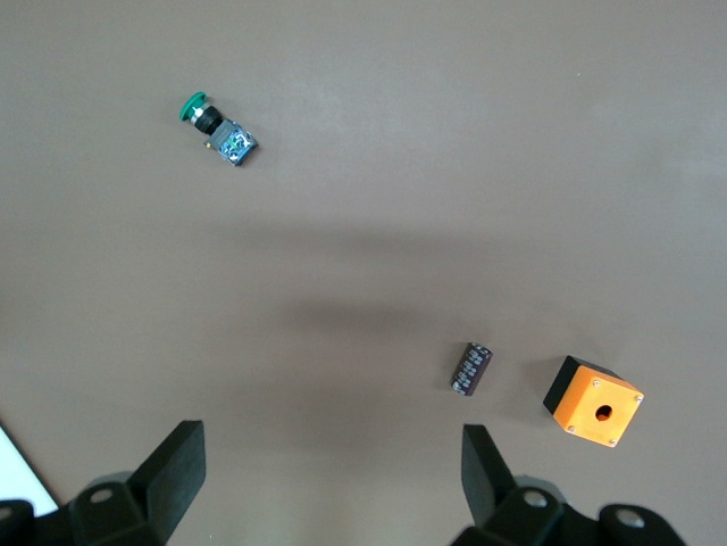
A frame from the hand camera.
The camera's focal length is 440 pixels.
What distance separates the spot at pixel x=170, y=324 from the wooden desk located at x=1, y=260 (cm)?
Not found
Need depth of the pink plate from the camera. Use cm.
Can't see any pink plate
